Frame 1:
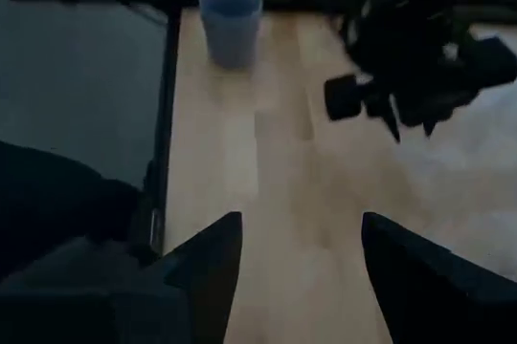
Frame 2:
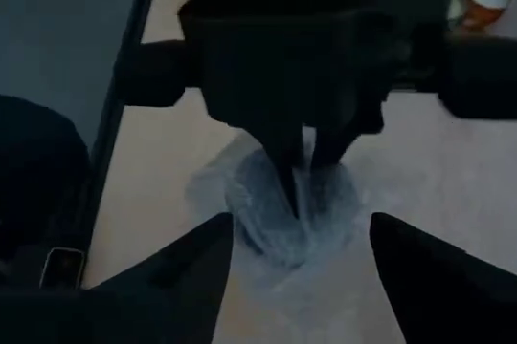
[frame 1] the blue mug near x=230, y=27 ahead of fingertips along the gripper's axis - 15.1 inches
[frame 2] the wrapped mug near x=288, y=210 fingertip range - 3.1 inches
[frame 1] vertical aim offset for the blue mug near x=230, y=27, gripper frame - 3.7 inches up
